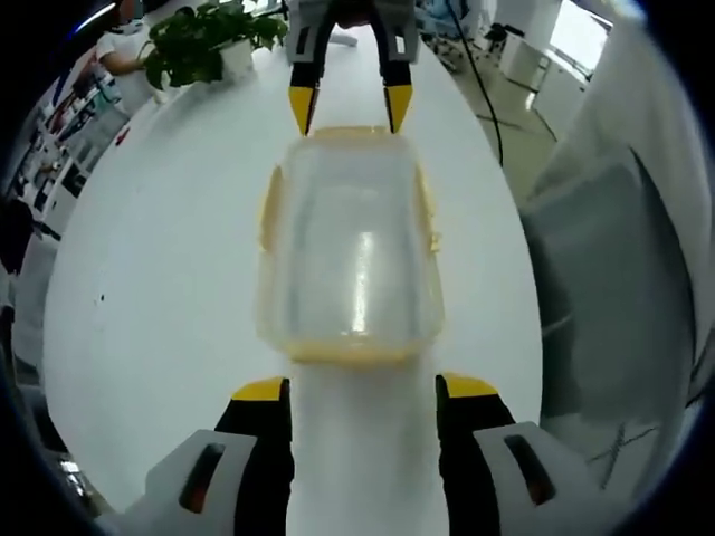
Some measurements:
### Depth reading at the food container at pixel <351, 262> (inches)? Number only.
8.5

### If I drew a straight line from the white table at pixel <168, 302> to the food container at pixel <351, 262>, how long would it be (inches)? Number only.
8.5

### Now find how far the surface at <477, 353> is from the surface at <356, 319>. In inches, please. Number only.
4.5

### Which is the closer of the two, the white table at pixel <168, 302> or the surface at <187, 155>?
white table at pixel <168, 302>

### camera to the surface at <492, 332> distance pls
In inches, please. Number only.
7.5

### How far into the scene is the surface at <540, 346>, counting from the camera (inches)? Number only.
7.2

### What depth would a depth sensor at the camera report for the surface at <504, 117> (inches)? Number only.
63.4

